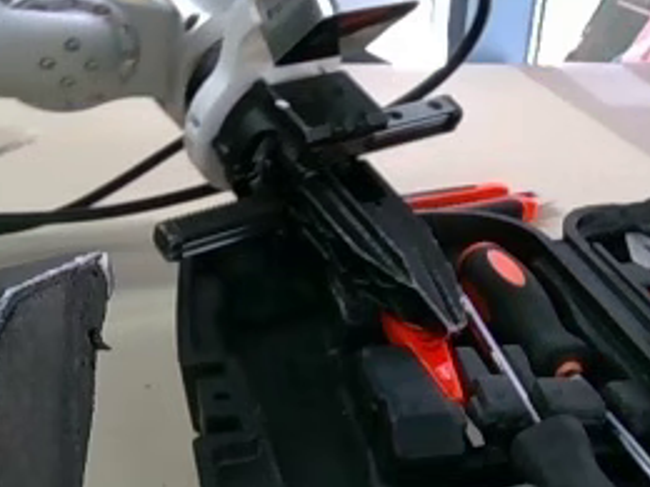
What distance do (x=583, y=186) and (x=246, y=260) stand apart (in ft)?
0.829

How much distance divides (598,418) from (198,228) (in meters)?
0.139

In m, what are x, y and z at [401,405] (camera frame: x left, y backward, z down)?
(-0.021, -0.265, 0.043)

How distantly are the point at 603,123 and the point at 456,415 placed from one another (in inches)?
16.22

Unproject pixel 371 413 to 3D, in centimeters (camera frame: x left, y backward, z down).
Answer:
(-1.3, -27.2, 4.6)

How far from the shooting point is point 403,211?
0.327 m

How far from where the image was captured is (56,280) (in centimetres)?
8.8

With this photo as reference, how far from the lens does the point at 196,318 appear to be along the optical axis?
29.8cm

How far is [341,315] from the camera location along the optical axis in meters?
0.311

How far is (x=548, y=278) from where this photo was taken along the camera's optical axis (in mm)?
353

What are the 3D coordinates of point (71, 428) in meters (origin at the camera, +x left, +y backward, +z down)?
(0.022, -0.089, 0.016)

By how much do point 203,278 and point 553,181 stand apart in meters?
0.268

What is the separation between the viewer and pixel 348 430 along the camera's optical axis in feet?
0.907

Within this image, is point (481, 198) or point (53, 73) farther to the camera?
point (481, 198)

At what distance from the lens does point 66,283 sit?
91 millimetres

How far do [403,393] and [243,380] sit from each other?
0.044 metres

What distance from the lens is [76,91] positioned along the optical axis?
14.76 inches

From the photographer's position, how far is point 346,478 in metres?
0.259

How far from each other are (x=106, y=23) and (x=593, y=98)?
416 mm
